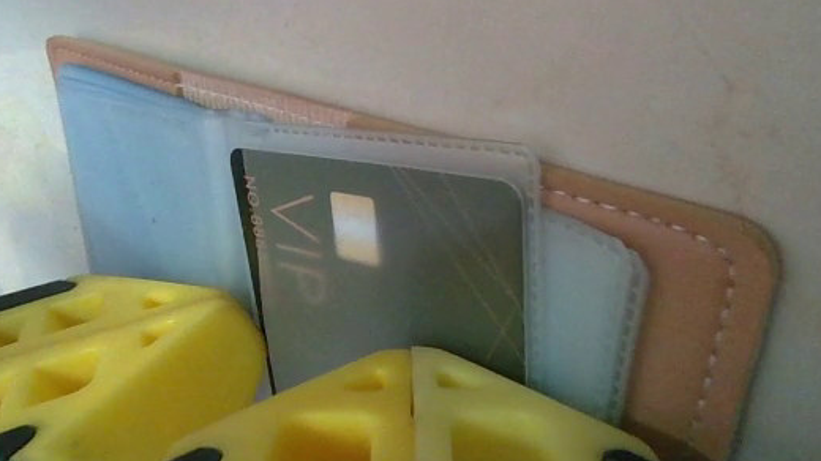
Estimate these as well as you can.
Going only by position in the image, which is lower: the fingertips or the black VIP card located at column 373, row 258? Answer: the fingertips
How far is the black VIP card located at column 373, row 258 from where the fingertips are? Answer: 20 mm
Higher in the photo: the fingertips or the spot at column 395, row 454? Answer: the fingertips
